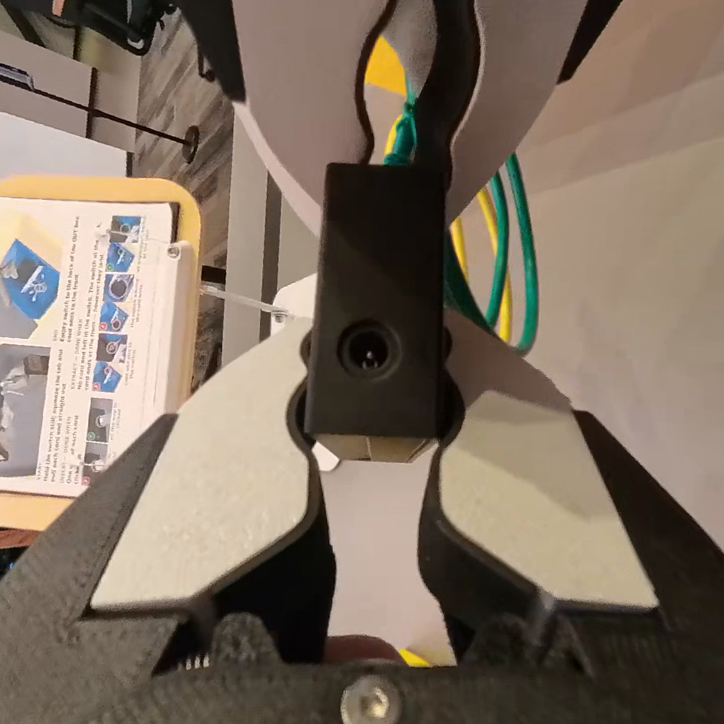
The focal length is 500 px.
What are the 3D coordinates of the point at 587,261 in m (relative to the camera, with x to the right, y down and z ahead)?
(0.149, -0.067, 0.324)

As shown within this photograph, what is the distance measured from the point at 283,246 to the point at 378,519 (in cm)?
38.2

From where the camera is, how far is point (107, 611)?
0.205 ft

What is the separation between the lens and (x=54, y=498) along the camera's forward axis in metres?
0.48

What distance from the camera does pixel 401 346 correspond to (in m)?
0.09

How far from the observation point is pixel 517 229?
0.37m

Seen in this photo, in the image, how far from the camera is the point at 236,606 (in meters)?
0.07

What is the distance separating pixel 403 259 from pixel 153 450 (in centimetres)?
5.5

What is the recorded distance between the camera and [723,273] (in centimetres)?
26.1

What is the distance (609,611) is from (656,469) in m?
0.26

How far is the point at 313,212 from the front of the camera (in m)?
0.12

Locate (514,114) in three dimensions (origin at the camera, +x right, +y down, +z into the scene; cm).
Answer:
(3.3, -5.3, 10.6)

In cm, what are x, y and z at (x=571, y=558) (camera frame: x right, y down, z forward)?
(2.8, 2.6, 6.6)

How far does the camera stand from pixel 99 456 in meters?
0.48

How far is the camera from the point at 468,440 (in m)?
0.09
